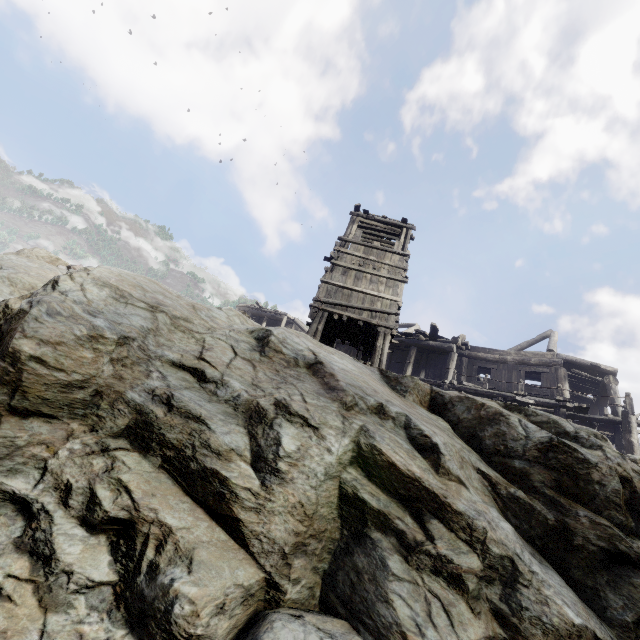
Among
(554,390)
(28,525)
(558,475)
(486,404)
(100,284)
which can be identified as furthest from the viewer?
(554,390)

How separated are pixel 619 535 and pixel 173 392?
6728 millimetres

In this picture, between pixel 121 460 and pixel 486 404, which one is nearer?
pixel 121 460

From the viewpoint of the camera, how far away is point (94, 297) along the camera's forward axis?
4531 millimetres

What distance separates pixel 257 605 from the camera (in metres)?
3.39

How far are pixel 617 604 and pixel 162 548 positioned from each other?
6241 millimetres

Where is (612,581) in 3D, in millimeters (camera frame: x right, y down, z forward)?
(4295, 3840, 4699)

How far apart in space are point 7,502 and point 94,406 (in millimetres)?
1110

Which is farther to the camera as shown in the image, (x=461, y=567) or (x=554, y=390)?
(x=554, y=390)

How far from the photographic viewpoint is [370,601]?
3572mm

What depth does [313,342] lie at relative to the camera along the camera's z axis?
673 centimetres

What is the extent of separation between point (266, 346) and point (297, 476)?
92.1 inches

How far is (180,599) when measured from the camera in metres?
2.83

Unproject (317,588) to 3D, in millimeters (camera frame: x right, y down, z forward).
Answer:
(-30, 3225, 3844)

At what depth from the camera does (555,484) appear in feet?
18.1

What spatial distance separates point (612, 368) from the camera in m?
15.6

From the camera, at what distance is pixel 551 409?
1408 cm

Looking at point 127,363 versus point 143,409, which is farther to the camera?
point 127,363

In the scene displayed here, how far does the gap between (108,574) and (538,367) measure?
19752 millimetres

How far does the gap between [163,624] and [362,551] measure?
2.21 metres

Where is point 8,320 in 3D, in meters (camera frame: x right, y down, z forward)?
(-4.08, 0.01, 4.19)

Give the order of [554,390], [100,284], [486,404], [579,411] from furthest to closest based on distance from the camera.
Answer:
[554,390] → [579,411] → [486,404] → [100,284]

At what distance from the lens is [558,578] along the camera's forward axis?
14.9ft
